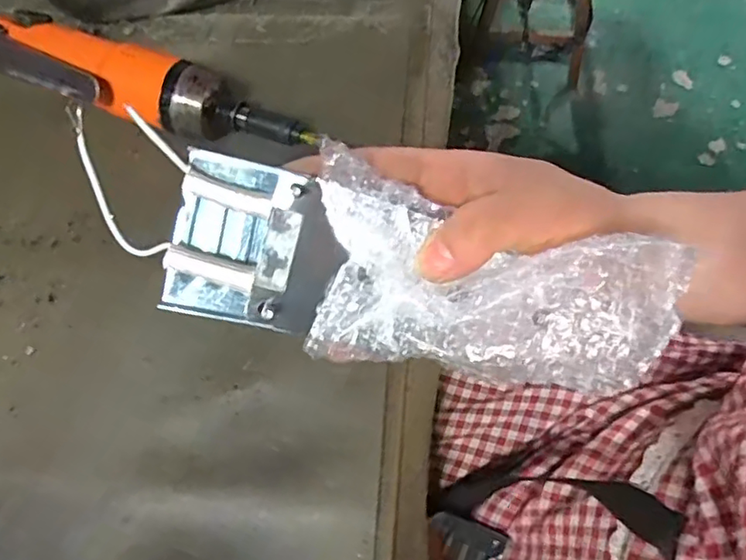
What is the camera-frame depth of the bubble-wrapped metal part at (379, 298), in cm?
20.5
